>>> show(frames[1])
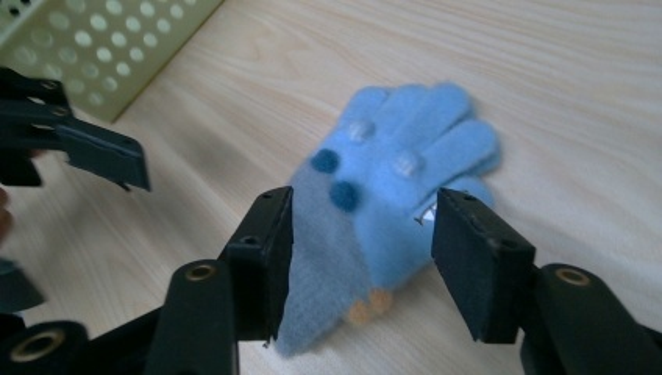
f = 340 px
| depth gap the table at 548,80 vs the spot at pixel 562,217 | 22 mm. |
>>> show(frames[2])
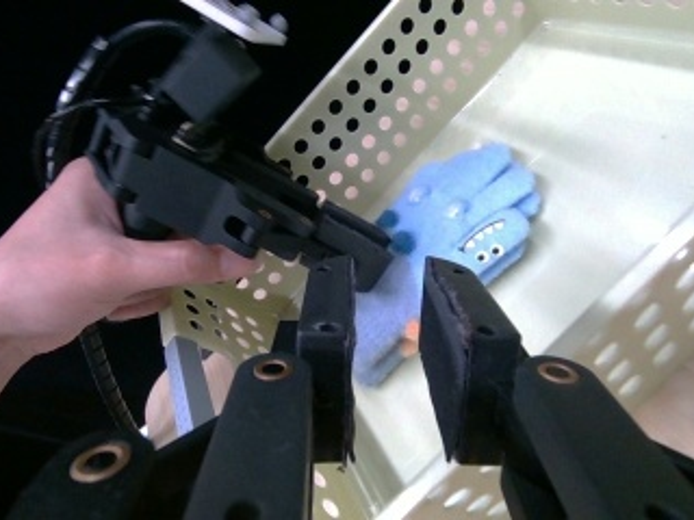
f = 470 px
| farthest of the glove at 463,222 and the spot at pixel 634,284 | The glove at 463,222. |
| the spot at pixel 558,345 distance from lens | 111 mm. |
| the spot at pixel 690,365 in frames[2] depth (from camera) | 164 mm. |
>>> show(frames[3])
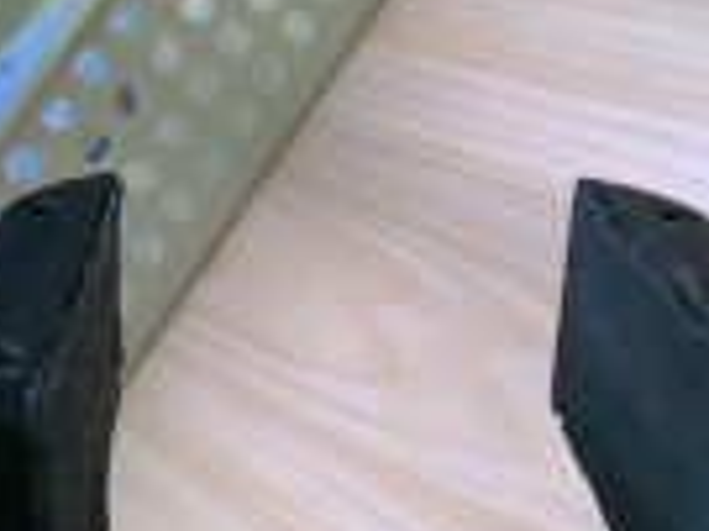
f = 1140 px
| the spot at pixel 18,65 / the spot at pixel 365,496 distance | 228 mm. |
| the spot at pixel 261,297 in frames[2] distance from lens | 311 mm. |
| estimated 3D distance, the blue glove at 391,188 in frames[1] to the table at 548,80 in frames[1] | 91 mm. |
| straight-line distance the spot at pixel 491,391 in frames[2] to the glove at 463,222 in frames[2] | 169 mm. |
